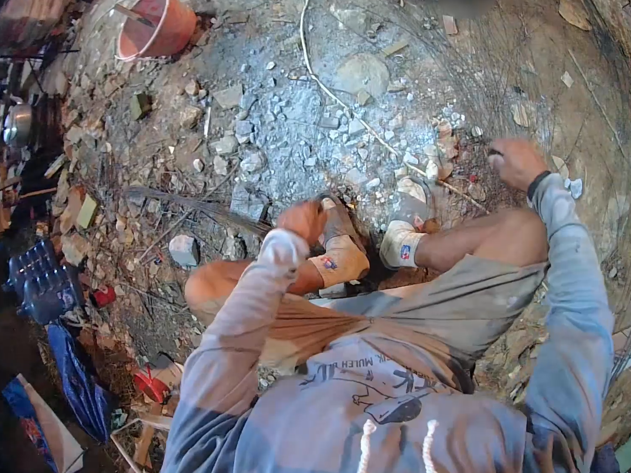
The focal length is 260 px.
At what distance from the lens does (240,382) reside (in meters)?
0.260

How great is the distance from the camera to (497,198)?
0.604 metres

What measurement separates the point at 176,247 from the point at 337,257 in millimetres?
579

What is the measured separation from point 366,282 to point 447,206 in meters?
0.317

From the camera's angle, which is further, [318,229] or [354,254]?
[354,254]

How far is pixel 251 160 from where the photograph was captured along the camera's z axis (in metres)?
0.704

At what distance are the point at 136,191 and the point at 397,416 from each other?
1077 millimetres

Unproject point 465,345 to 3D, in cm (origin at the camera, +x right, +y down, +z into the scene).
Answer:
(24.2, 18.3, 35.3)

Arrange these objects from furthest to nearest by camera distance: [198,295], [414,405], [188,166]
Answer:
[188,166] → [198,295] → [414,405]

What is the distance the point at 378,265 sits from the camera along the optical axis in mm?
740

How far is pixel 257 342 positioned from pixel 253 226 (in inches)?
17.02

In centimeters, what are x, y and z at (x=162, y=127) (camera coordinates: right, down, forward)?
(-56.2, -38.2, 76.7)

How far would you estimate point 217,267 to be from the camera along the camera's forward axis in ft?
1.585

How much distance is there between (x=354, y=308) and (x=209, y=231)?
0.517m

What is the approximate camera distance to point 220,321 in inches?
13.18

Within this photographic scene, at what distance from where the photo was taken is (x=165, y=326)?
3.248ft

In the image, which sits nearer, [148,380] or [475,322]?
[475,322]

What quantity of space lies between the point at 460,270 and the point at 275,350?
1.160ft

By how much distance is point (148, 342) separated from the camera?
3.468ft

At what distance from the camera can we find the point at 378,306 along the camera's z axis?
66.2cm

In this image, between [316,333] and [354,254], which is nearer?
[316,333]

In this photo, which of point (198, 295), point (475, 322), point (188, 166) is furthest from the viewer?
point (188, 166)

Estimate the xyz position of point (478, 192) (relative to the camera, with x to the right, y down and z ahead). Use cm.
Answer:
(45.0, -12.0, 61.8)
